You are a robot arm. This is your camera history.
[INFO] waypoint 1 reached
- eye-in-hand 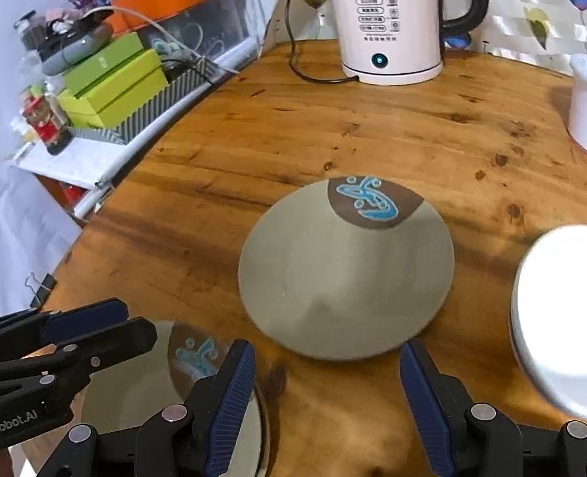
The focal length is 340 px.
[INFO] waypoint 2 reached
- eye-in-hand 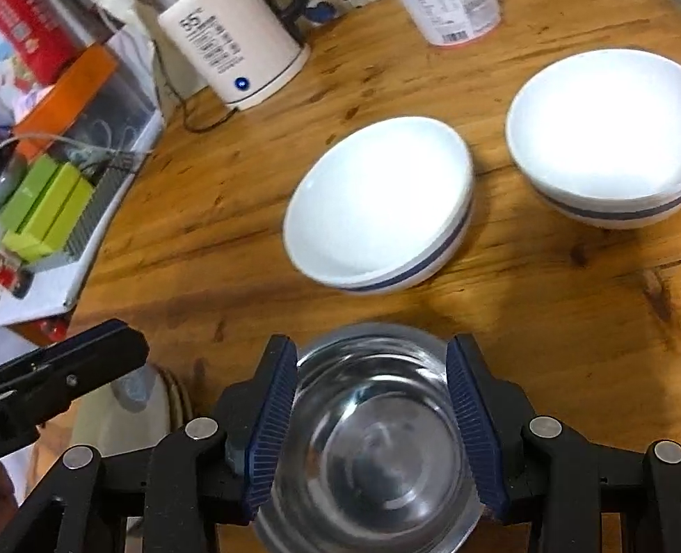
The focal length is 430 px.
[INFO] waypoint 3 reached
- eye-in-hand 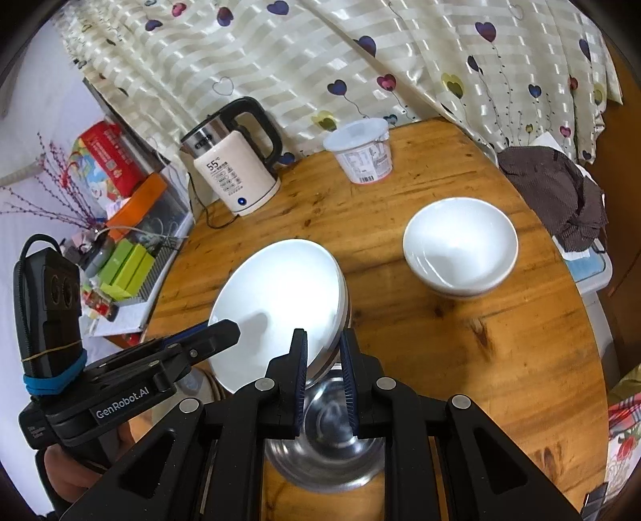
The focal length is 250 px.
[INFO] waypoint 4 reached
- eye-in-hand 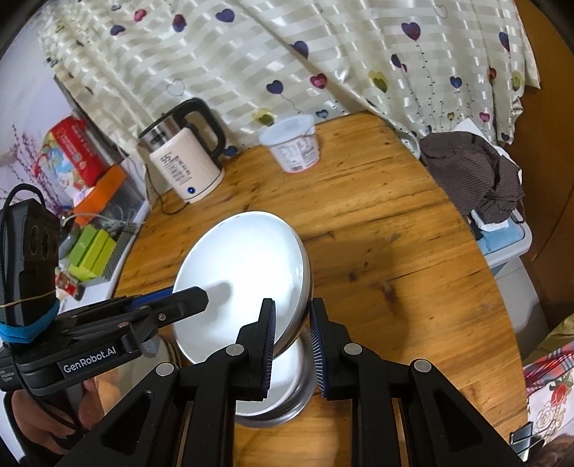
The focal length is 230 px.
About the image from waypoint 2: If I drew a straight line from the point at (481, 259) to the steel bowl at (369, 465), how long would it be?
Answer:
Close to 131 mm.
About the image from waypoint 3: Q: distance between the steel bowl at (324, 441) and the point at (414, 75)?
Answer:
~621 mm
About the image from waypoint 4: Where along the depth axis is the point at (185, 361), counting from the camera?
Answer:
Close to 270 mm.
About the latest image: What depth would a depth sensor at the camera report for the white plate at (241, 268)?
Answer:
Around 177 mm.
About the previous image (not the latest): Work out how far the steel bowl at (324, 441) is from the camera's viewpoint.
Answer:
198 mm.
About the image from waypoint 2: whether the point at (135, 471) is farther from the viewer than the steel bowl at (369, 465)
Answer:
No.
